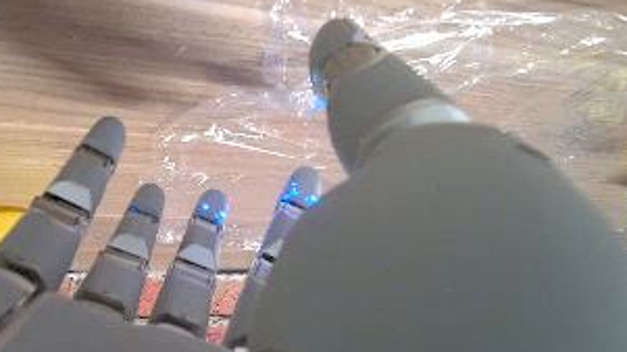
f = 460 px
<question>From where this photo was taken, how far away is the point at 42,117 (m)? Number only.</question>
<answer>0.208</answer>
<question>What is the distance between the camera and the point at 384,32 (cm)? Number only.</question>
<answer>18.2</answer>
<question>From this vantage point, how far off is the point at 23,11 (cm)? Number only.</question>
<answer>14.2</answer>
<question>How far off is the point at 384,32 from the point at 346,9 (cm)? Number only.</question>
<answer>2.0</answer>
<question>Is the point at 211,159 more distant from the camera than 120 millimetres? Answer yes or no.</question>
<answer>Yes.</answer>
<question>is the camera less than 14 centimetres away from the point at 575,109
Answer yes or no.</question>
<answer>No.</answer>
